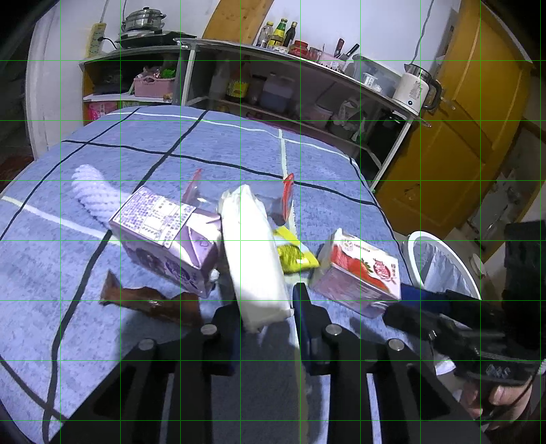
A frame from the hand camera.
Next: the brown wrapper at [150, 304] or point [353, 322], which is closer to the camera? the brown wrapper at [150, 304]
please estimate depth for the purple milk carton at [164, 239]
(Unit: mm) approximately 102 millimetres
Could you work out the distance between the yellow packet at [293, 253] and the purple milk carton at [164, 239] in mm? approximately 99 millimetres
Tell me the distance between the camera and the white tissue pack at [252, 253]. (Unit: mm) approximately 101 millimetres
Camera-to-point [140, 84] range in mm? approximately 640 millimetres
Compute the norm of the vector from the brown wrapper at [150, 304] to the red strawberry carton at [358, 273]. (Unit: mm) approximately 149 millimetres
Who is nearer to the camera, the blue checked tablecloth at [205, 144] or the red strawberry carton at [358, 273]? the red strawberry carton
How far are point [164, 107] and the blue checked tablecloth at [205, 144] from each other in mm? approximately 222 millimetres
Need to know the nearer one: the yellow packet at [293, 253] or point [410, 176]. the yellow packet at [293, 253]
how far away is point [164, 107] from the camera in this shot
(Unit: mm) approximately 369 millimetres
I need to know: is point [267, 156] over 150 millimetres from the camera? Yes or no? yes
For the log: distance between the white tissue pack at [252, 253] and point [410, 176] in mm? approximately 1263 millimetres
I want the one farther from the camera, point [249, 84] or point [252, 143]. point [249, 84]
